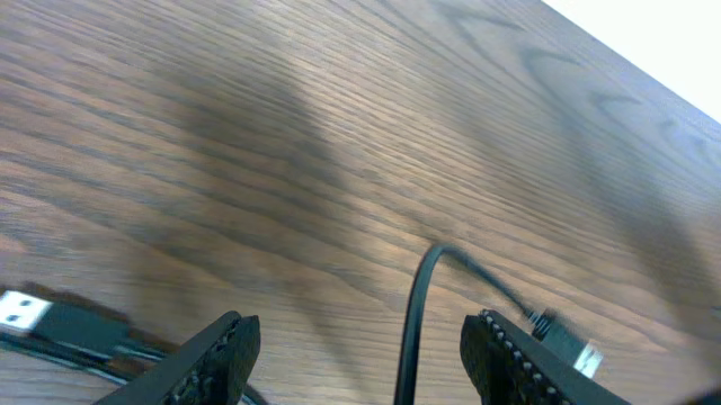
**Question:** Does reaching the USB plug at [25, 308] mean moving the hand left or right? Return JSON.
**Answer:** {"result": "left"}

**Question:** If the end effector travels 1.1 cm straight along where it's pointed, does it stop short of the USB plug at [25, 308]? Return JSON.
**Answer:** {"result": true}

